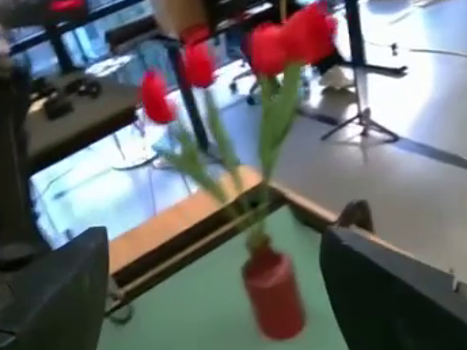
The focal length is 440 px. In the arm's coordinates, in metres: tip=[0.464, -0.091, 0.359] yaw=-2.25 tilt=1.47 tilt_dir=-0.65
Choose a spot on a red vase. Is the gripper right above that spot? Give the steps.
Red vase: at (273, 295)
Where the gripper would land: below the picture
Offset right in the picture ~ 0.001 m
Offset up in the picture ~ 0.273 m
Picture right, in the arm's axes = (cos(yaw), sin(yaw)) = (cos(-2.25), sin(-2.25)) = (-0.628, -0.778)
Picture up, in the arm's axes = (-sin(yaw), cos(yaw)) = (0.778, -0.628)
Move = offset right * picture right + offset up * picture up = 0.001 * (-0.628, -0.778) + 0.273 * (0.778, -0.628) = (0.212, -0.172) m
New position = tip + move = (0.464, -0.091) + (0.212, -0.172) = (0.676, -0.263) m
Length of the move = sqrt(0.212**2 + (-0.172)**2) = 0.273 m
Lined up (within 0.02 m)? 0.273 >= 0.02, so no
